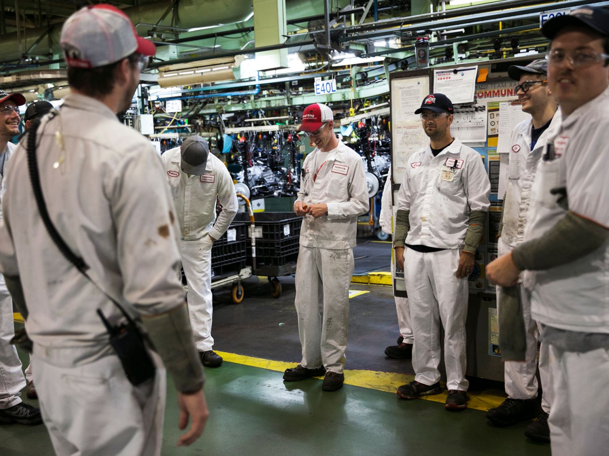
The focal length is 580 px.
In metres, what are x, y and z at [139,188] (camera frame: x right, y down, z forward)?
(-0.43, -0.10, 1.50)

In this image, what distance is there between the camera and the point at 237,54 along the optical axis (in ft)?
23.0

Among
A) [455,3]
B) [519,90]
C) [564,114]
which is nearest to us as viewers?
[564,114]

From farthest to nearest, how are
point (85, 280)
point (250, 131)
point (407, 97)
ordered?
point (250, 131) > point (407, 97) > point (85, 280)

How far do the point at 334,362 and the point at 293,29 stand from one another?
743cm

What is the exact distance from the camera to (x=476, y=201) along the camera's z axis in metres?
3.88

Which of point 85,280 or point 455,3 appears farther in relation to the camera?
point 455,3

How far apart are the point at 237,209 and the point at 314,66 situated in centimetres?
669

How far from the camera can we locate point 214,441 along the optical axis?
3544mm

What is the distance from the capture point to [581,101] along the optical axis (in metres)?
1.88

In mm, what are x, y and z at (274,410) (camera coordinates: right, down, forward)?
(-211, 1273, 4001)

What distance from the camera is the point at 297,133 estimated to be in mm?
12476

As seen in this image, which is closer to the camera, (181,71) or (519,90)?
(519,90)

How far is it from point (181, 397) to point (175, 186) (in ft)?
11.8

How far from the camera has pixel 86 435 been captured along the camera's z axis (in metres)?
1.60

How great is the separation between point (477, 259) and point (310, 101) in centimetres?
937

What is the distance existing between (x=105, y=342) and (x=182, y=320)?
24cm

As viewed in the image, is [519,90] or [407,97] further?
[407,97]

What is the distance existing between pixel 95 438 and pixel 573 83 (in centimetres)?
182

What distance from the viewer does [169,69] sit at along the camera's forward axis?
300 inches

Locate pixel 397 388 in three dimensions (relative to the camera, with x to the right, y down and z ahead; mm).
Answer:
(686, 1186, 4246)

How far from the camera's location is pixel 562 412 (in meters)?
1.98

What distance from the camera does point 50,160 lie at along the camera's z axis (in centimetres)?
158
